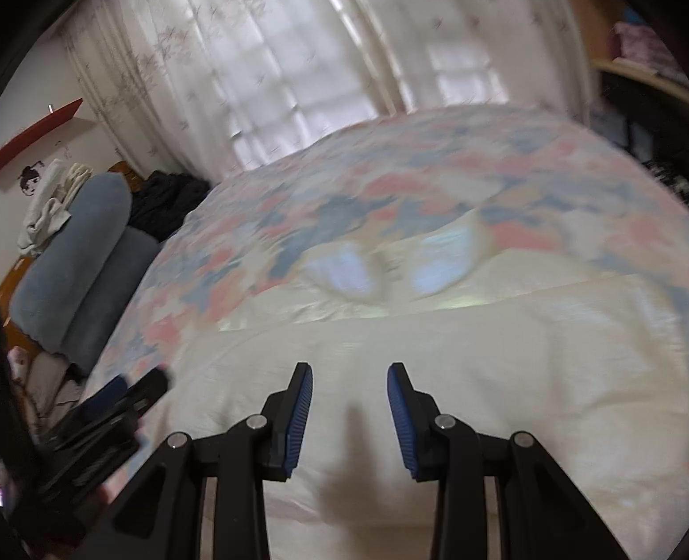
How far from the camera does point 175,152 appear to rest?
3.639 ft

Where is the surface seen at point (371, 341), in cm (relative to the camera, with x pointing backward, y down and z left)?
(-24.7, 5.8, -2.5)

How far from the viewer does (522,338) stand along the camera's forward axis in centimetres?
19.3

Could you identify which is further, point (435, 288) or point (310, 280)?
point (310, 280)

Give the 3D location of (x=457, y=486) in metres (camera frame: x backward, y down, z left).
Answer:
(-0.046, 0.048, -0.027)

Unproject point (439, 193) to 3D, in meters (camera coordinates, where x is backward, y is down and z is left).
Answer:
(-0.435, -0.152, -0.164)

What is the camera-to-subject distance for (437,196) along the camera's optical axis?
1.415ft

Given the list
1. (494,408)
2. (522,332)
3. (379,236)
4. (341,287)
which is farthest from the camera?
(379,236)

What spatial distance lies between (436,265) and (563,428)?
0.659 ft

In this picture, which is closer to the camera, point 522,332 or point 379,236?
point 522,332

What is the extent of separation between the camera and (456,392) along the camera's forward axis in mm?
188

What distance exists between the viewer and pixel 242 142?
1.199 metres

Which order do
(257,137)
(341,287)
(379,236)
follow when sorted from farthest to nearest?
(257,137), (379,236), (341,287)

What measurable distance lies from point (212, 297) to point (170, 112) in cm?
114.3

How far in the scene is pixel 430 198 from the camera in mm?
434

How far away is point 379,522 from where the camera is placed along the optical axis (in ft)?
0.430

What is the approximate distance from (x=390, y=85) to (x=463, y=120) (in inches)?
17.46

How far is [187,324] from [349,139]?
2.571ft

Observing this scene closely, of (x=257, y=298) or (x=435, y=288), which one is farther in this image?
(x=257, y=298)

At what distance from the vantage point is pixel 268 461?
0.202 feet

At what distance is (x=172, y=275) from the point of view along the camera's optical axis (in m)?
0.646

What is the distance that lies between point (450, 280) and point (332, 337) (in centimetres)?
13.2

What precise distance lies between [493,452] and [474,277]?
217mm
